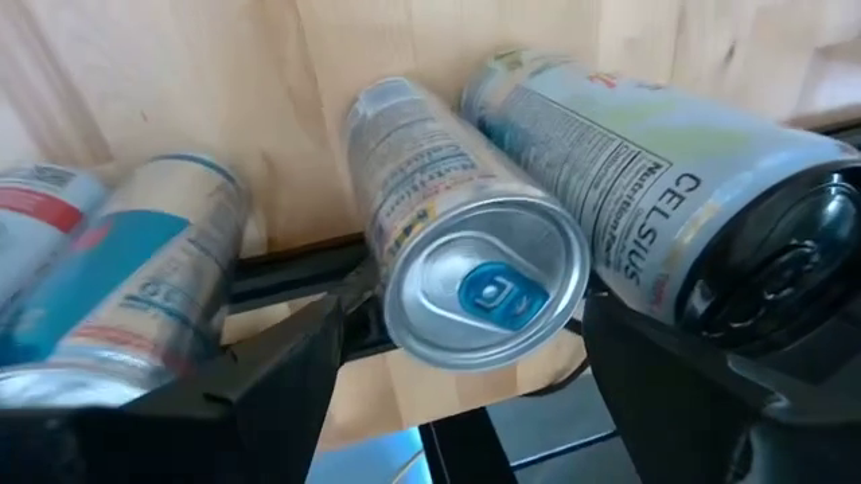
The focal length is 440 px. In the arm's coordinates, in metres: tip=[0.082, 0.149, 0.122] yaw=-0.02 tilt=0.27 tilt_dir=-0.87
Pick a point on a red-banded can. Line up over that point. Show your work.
Red-banded can: at (51, 194)
Going straight down, the gripper lands at: (465, 300)
Gap right in the image ≈ -0.142 m
Gap up in the image ≈ -0.001 m
Image right, in the arm's axes = (cos(yaw), sin(yaw)) = (cos(-0.02), sin(-0.02)) = (1.000, -0.020)
Image up, in the arm's axes = (-sin(yaw), cos(yaw)) = (0.020, 1.000)
Move = gap right × image right + gap up × image up = -0.142 × (1.000, -0.020) + (-0.001) × (0.020, 1.000) = (-0.142, 0.002) m
Goal = tip + move = (0.082, 0.149) + (-0.142, 0.002) = (-0.060, 0.151) m
Length of the move = √((-0.142)² + 0.002²) = 0.142 m
Lined up before moving (within 0.02 m)? 0.142 ≥ 0.02, so no
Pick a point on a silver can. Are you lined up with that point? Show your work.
Silver can: at (706, 194)
Going straight down, the gripper lands at: (465, 300)
Gap right in the image ≈ 0.049 m
Gap up in the image ≈ 0.031 m
Image right, in the arm's axes = (cos(yaw), sin(yaw)) = (cos(-0.02), sin(-0.02)) = (1.000, -0.020)
Image up, in the arm's axes = (-sin(yaw), cos(yaw)) = (0.020, 1.000)
Move = gap right × image right + gap up × image up = 0.049 × (1.000, -0.020) + 0.031 × (0.020, 1.000) = (0.050, 0.030) m
Goal = tip + move = (0.082, 0.149) + (0.050, 0.030) = (0.132, 0.179) m
Length of the move = √(0.050² + 0.030²) = 0.058 m
Lined up (within 0.02 m)? 0.058 ≥ 0.02, so no
